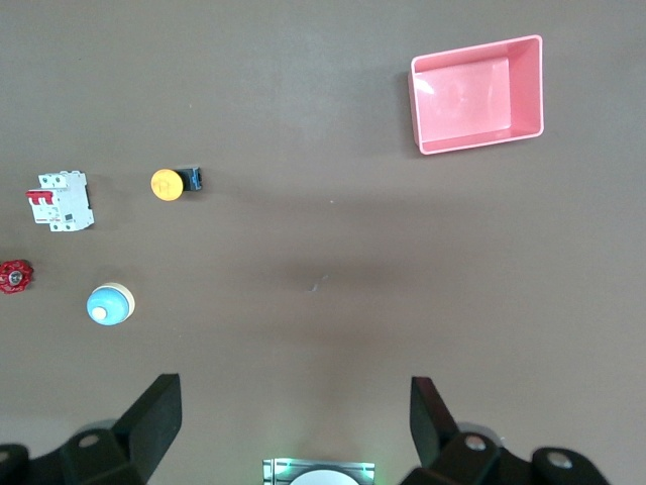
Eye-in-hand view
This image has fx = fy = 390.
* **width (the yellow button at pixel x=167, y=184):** 40mm
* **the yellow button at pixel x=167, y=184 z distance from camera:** 476mm
